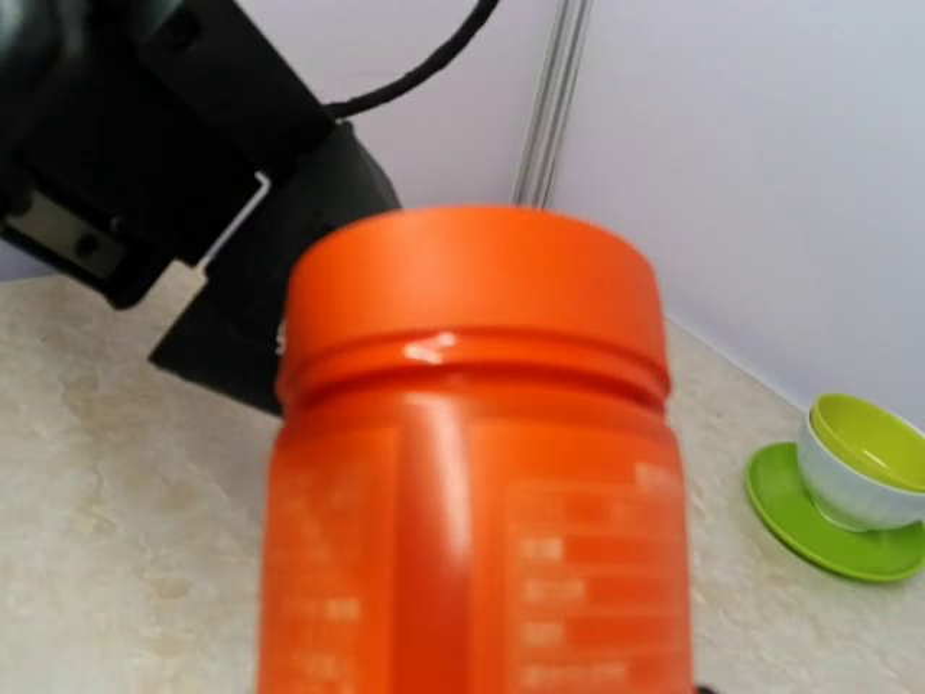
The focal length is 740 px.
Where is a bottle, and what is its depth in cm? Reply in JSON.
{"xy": [477, 535], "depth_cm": 6.5}
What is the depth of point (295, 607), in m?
0.070
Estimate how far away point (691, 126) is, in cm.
75.6
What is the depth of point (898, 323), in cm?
60.0
